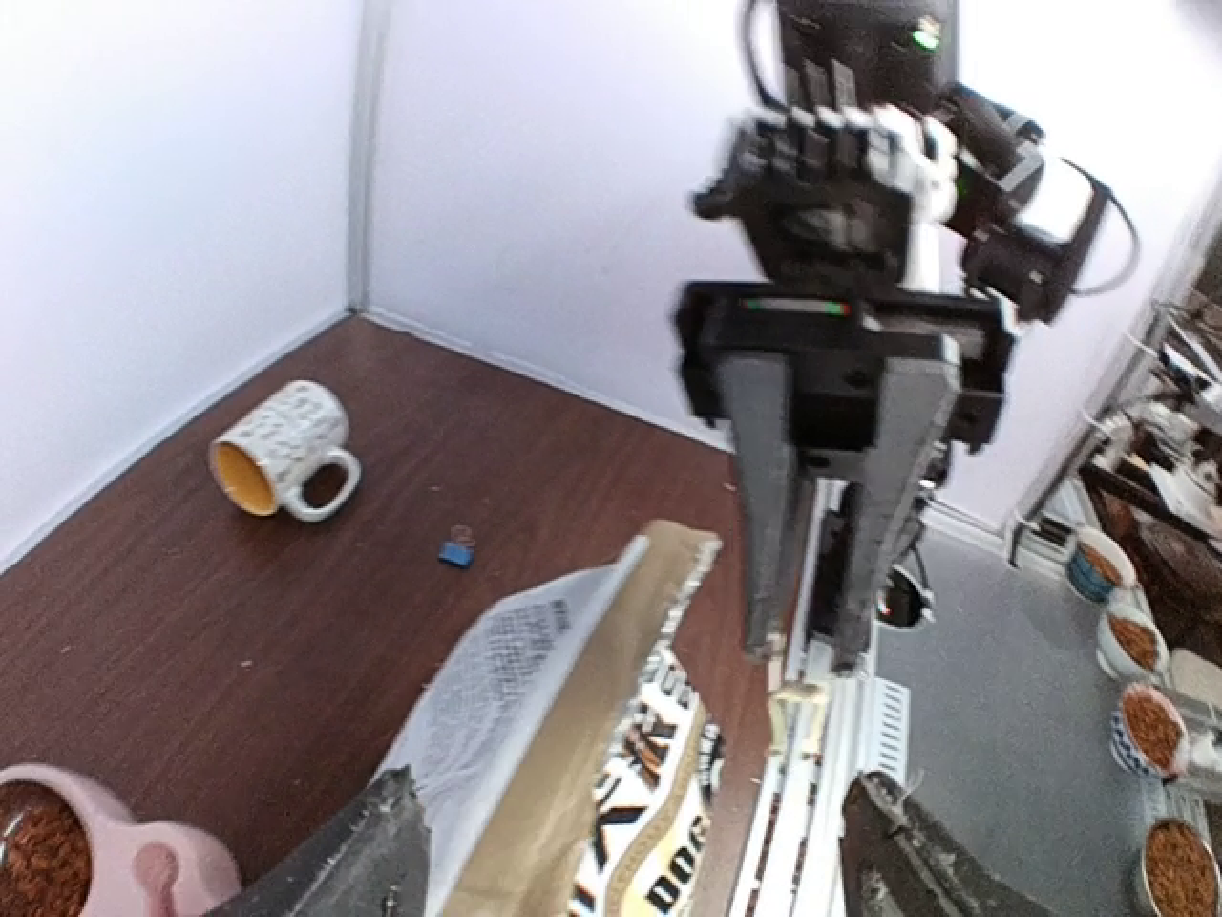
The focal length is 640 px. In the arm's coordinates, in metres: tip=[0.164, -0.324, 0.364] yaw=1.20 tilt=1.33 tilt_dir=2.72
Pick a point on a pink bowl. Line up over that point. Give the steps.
Pink bowl: at (159, 868)
Where the gripper would land: below the picture
Offset right in the picture ≈ -0.233 m
Offset up in the picture ≈ 0.022 m
Picture right, in the arm's axes = (cos(yaw), sin(yaw)) = (cos(1.20), sin(1.20)) = (0.362, 0.932)
Picture up, in the arm's axes = (-sin(yaw), cos(yaw)) = (-0.932, 0.362)
Move = offset right * picture right + offset up * picture up = -0.233 * (0.362, 0.932) + 0.022 * (-0.932, 0.362) = (-0.105, -0.209) m
Target = tip + move = (0.164, -0.324) + (-0.105, -0.209) = (0.059, -0.533) m
Length of the move = sqrt((-0.105)^2 + (-0.209)^2) = 0.234 m
Lined up before the move (within 0.02 m)? 0.234 >= 0.02, so no
